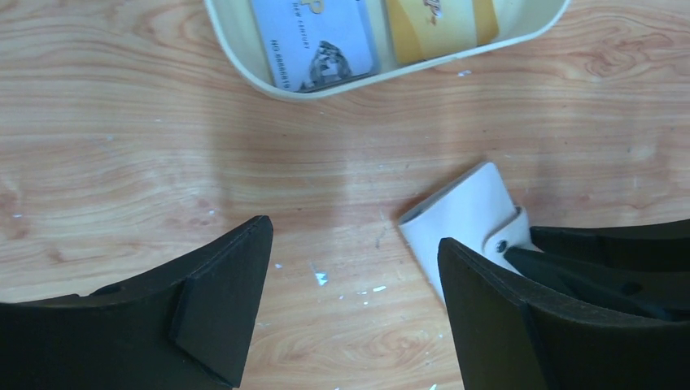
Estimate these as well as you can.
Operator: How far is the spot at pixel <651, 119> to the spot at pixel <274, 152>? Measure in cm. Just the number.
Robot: 29.2
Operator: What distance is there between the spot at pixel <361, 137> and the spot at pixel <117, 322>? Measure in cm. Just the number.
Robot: 17.0
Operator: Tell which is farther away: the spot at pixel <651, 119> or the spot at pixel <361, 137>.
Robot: spot at pixel <651, 119>
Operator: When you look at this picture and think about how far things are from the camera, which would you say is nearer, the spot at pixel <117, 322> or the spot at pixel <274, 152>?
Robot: spot at pixel <117, 322>
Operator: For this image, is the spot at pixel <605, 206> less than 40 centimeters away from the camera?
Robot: yes
